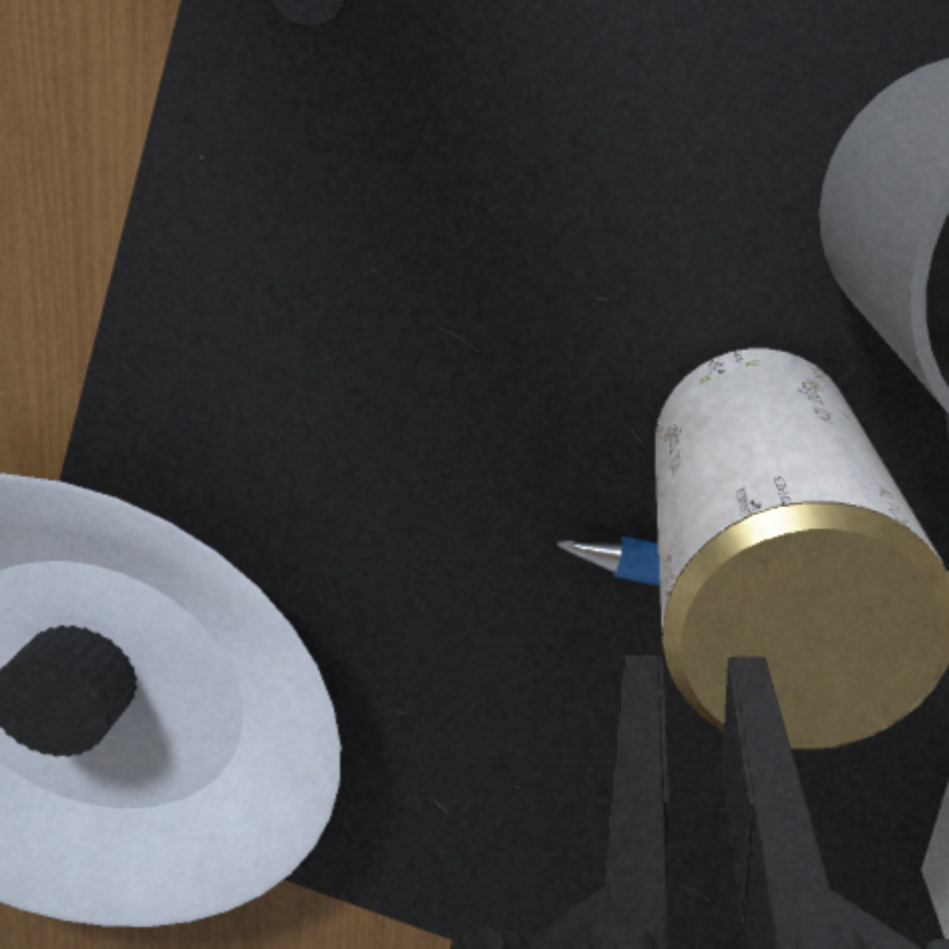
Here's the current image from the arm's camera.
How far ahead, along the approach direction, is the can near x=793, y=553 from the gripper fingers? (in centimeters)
4.9 cm
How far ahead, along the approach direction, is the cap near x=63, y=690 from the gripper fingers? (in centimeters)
14.2 cm
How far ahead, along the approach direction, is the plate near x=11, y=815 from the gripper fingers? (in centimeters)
15.8 cm
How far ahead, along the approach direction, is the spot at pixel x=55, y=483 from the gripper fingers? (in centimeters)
14.6 cm
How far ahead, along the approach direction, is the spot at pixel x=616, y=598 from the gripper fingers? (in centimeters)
16.9 cm
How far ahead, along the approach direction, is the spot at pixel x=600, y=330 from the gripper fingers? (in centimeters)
17.1 cm
